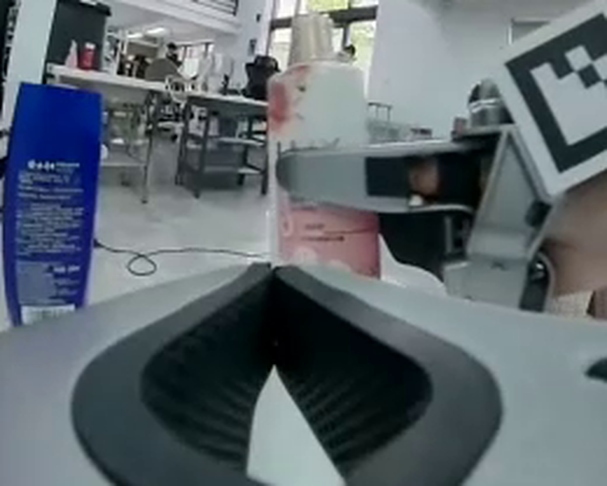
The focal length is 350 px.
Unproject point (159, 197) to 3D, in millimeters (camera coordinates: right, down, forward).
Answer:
(-1016, -278, 2409)

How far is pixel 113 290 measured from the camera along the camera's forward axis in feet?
4.416

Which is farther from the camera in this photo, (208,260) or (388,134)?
(388,134)

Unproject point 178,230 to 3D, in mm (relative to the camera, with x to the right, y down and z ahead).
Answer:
(-715, -47, 2015)

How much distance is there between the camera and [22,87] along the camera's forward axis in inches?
5.40

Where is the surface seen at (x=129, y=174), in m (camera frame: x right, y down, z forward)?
(-1.452, -0.498, 2.729)

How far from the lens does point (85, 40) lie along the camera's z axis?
6.139ft

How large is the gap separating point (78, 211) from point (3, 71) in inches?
103.95

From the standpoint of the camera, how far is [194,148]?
2718mm

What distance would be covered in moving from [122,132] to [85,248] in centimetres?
257.6

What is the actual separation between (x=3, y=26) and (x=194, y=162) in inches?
69.12

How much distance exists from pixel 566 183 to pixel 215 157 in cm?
294.7

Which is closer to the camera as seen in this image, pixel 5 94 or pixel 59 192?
pixel 59 192

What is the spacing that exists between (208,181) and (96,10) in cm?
170.4

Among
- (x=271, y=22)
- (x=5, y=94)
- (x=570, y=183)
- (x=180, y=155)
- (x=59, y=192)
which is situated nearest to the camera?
(x=570, y=183)

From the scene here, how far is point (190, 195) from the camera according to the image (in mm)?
2612

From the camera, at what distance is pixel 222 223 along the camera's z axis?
2241 millimetres

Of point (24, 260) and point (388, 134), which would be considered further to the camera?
point (388, 134)

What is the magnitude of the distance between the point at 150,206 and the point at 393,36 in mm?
4302

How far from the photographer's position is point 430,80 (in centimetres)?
441.5

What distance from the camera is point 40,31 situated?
4.880ft

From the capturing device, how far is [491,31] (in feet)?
12.404

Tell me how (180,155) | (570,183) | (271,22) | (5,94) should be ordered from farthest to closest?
1. (271,22)
2. (180,155)
3. (5,94)
4. (570,183)
